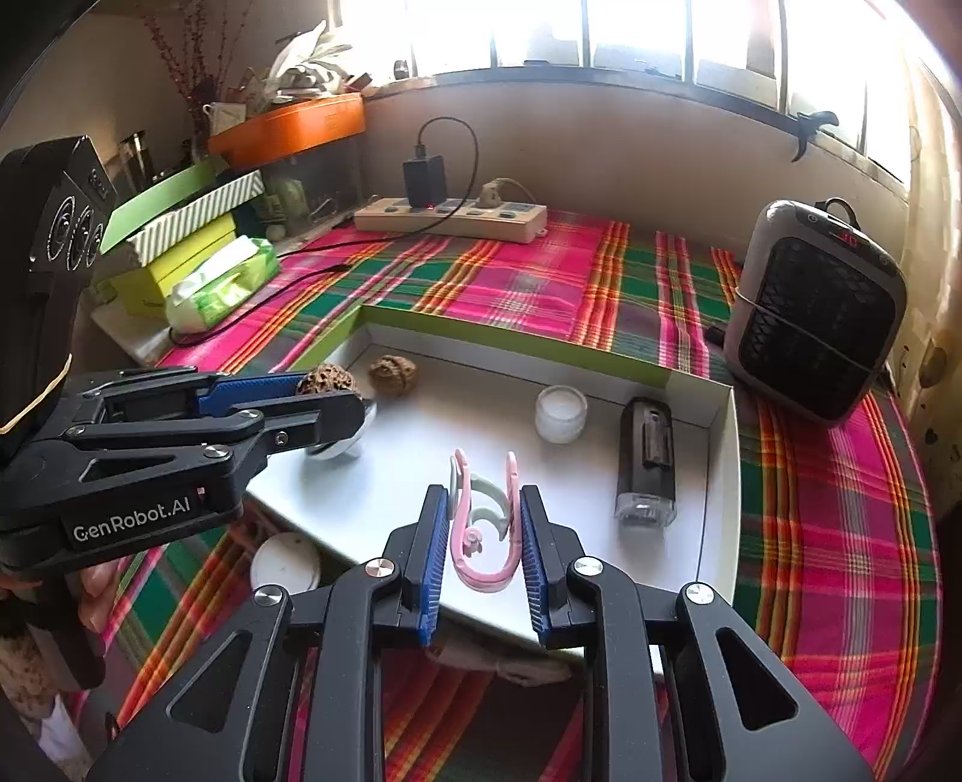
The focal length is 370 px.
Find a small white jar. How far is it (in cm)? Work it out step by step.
Position in the image: (561, 414)
Opposite edges: (559, 444), (562, 385)
Span in pixels = sqrt((562 - 559)^2 + (444 - 385)^2) = 59 px
Actual span: about 3.1 cm
Distance from the camera = focal length * actual span / span in pixels = 370 * 3.1 / 59 = 19.4 cm
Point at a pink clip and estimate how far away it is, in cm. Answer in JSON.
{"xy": [461, 529], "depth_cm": 10.7}
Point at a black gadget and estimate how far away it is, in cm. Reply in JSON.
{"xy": [647, 464], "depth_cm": 15.4}
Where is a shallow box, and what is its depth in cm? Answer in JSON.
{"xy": [725, 434], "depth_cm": 15.7}
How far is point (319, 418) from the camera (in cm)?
12.0
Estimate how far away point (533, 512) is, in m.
0.100
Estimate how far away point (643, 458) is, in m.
0.157
